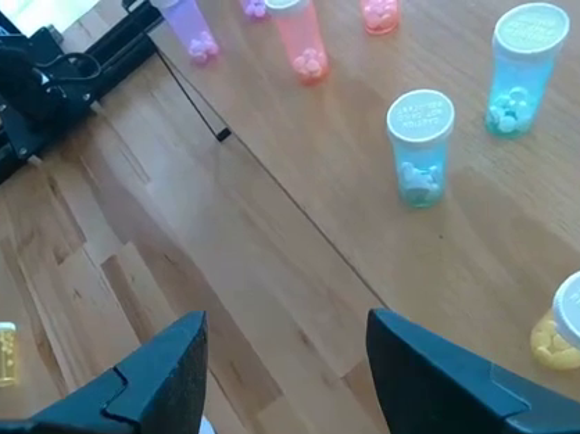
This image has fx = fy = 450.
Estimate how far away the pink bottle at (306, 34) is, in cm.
26.8
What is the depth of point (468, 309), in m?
0.208
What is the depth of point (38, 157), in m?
0.588
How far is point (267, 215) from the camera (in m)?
0.437
